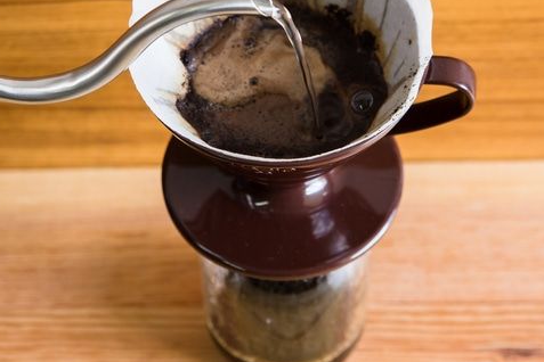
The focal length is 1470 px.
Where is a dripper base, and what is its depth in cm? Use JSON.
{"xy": [283, 211], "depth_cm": 63.4}
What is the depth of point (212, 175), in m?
0.650
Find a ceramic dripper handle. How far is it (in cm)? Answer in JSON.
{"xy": [444, 103], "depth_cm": 61.2}
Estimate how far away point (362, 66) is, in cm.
61.9
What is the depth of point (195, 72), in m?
0.616
